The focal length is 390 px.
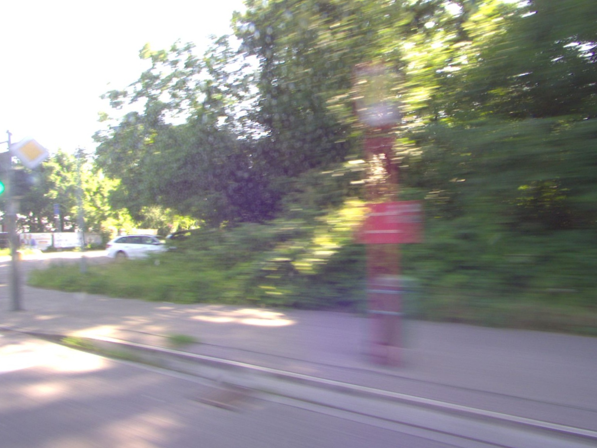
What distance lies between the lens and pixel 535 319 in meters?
5.90

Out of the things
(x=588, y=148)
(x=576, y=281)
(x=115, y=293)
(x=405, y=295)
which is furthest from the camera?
(x=115, y=293)

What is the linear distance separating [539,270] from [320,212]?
464cm

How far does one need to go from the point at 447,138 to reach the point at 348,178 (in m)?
3.89

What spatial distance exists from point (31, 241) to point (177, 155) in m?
22.5

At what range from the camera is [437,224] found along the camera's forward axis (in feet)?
27.8

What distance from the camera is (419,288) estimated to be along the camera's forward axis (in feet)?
23.9

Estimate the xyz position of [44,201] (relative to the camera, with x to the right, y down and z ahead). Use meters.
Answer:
(-21.47, -1.86, 32.40)

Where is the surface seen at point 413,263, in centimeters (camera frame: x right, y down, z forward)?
(219, 72, 760)

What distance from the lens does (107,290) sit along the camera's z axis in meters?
10.4

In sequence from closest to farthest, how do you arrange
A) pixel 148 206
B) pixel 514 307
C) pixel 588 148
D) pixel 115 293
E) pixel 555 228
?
1. pixel 514 307
2. pixel 588 148
3. pixel 555 228
4. pixel 115 293
5. pixel 148 206

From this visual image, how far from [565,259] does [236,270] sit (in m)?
6.37

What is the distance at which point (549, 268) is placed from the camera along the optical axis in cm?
668

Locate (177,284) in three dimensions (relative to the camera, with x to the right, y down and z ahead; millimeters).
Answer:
(-2857, 1363, 9098)

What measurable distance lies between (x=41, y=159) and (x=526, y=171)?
1006 centimetres

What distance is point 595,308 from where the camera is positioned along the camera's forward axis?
6.23 metres

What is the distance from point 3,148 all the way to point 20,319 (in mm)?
3399

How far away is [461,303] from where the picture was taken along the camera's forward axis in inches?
258

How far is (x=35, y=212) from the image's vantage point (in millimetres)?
32208

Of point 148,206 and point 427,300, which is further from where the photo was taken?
point 148,206

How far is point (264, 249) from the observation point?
976 centimetres

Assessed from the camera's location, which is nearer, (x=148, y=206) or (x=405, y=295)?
(x=405, y=295)

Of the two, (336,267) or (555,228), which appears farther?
(555,228)
